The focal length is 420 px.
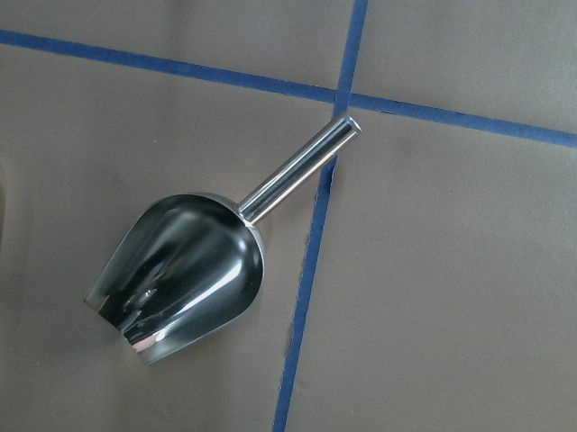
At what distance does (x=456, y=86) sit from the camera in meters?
0.310

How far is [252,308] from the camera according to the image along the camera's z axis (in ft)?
1.084

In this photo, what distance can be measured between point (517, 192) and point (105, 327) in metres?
0.340

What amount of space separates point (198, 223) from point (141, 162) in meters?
0.074

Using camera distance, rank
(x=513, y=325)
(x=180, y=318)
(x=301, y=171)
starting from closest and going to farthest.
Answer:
1. (x=301, y=171)
2. (x=180, y=318)
3. (x=513, y=325)

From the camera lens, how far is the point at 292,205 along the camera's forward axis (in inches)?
12.65

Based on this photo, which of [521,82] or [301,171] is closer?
[301,171]

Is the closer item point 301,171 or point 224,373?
point 301,171

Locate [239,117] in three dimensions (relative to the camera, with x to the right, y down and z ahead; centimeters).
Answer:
(-3.8, -7.3, 31.4)

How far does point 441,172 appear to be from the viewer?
31.7 centimetres

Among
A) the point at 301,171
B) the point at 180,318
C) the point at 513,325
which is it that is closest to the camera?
the point at 301,171

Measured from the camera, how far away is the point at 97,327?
0.333 meters

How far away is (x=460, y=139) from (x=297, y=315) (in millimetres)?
185

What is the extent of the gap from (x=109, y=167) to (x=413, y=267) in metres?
0.247

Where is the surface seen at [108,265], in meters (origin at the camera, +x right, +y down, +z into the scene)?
(-0.130, 0.036, 0.300)

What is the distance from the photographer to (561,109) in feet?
1.022

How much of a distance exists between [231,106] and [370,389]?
0.250m

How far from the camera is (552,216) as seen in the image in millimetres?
321

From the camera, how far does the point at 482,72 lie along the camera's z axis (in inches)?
12.16

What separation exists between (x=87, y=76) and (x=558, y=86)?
1.153 feet

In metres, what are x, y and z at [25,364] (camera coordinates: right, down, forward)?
(-0.214, 0.122, 0.337)

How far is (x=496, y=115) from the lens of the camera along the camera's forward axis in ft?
1.025

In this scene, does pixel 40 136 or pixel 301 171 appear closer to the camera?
pixel 301 171
